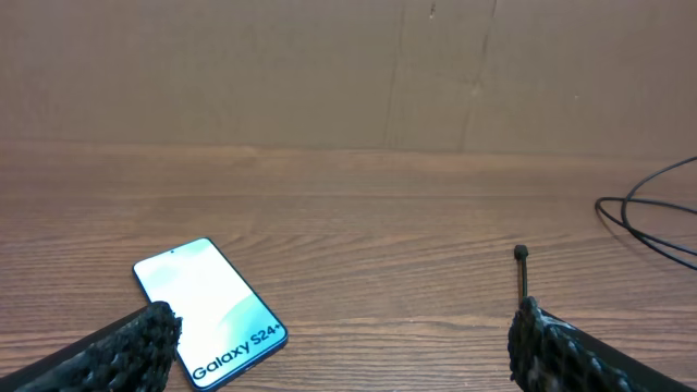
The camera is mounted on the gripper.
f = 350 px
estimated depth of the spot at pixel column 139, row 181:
48.1 cm
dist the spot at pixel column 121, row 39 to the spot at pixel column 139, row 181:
21.8 cm
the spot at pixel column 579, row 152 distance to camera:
69.4 cm
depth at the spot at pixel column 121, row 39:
51.5 cm
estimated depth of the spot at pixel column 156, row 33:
51.6 cm
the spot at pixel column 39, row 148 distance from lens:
54.3 cm
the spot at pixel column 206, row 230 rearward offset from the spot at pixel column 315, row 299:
7.6 cm
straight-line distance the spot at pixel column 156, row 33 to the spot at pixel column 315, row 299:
46.2 cm
